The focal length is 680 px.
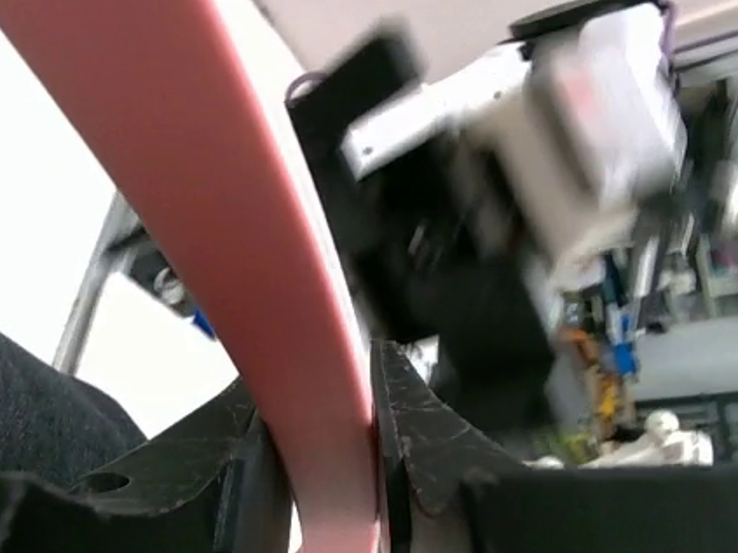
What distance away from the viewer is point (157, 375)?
21.38 inches

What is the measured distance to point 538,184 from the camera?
0.677ft

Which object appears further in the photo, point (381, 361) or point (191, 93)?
point (381, 361)

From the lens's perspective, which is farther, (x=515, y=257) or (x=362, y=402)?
(x=515, y=257)

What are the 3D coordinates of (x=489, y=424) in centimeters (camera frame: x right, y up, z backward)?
(4.1, -5.0, -23.2)

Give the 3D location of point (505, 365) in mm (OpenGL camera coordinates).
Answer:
(46, -30, -234)

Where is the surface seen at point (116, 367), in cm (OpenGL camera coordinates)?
(-18.9, -6.8, -50.6)

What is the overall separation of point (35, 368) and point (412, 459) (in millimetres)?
204

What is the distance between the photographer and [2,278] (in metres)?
0.436

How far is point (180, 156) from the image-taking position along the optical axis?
0.069m

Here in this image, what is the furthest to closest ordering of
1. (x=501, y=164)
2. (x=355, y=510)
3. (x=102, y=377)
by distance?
(x=102, y=377), (x=501, y=164), (x=355, y=510)

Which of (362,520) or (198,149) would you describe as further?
(362,520)

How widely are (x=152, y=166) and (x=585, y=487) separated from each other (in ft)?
0.175

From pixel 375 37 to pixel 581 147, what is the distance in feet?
0.226

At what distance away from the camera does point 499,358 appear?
0.235 metres

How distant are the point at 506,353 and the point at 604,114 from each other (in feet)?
0.290

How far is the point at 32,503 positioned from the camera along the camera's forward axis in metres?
0.039

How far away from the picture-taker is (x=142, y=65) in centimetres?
6.2

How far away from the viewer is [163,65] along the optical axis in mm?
63

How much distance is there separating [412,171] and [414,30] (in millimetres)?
608

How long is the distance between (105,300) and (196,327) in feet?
0.338

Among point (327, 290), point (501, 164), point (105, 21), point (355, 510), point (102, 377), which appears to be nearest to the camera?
point (105, 21)

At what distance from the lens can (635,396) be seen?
5.545 m
